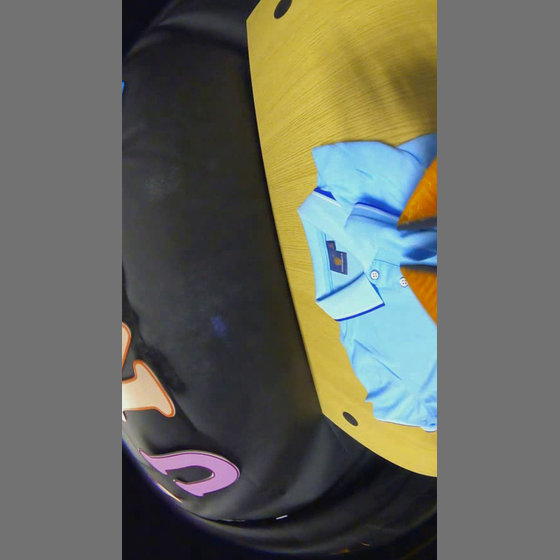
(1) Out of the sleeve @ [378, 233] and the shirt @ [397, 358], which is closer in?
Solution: The sleeve
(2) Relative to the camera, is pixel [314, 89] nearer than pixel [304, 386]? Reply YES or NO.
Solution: YES
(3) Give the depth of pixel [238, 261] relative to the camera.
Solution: 30.4 cm
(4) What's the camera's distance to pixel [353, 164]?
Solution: 14.1 cm
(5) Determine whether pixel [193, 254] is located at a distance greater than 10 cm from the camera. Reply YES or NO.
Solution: YES
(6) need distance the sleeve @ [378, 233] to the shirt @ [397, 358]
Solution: 15.4 cm
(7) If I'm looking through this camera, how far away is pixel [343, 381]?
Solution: 32.8 cm
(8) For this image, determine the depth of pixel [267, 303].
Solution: 34.6 cm
